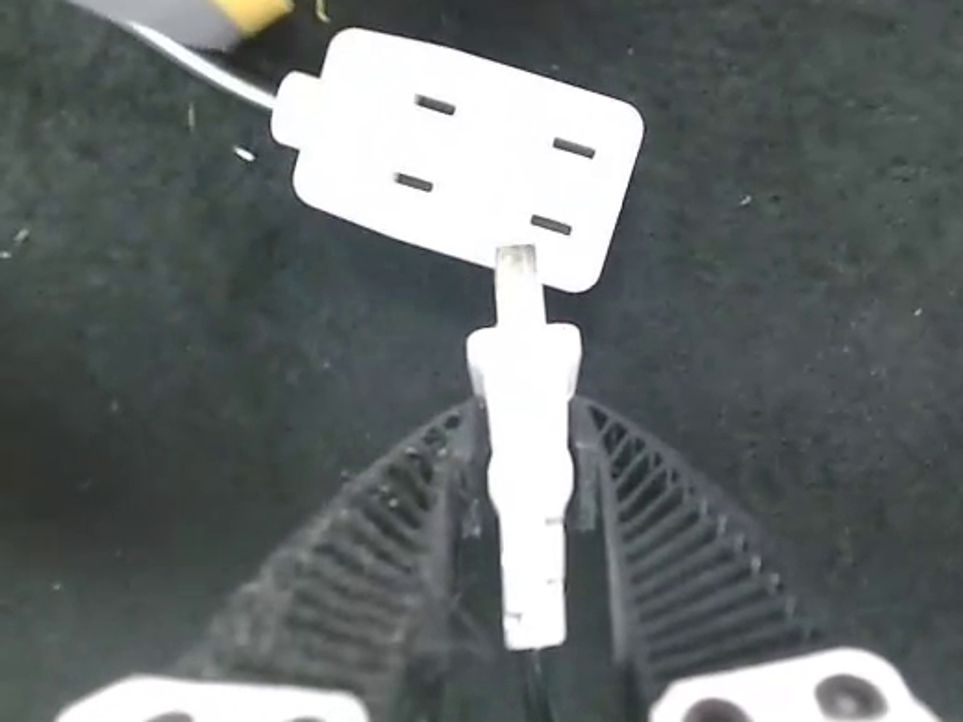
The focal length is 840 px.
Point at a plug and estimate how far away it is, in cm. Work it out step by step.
Location: (523, 374)
Edge pixels: (524, 252), (524, 648)
Apparent size = 648 - 252 = 396 px
Actual size ~ 5.7 cm
Depth = focal length * actual size / apparent size = 840 * 5.7 / 396 = 12.1 cm
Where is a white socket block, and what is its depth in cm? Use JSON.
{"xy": [465, 163], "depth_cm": 12.8}
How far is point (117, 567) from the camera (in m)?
0.15
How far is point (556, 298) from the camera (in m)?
0.14
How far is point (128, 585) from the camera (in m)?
0.15
